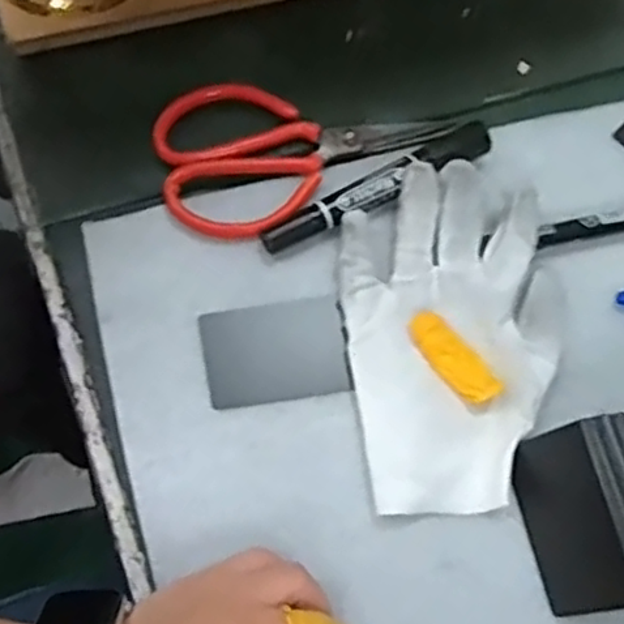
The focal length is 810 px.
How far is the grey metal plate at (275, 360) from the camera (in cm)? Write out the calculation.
Edge pixels: (204, 364), (345, 341)
True size: about 7.7 cm
Size in pixels = sqrt((345 - 204)^2 + (364 - 341)^2) = 143 px
Depth = focal length * true size / size in pixels = 810 * 7.7 / 143 = 43.6 cm
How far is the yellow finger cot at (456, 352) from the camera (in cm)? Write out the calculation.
Edge pixels: (412, 317), (494, 399)
True size: about 6.1 cm
Size in pixels = sqrt((494 - 412)^2 + (399 - 317)^2) = 116 px
Depth = focal length * true size / size in pixels = 810 * 6.1 / 116 = 42.6 cm
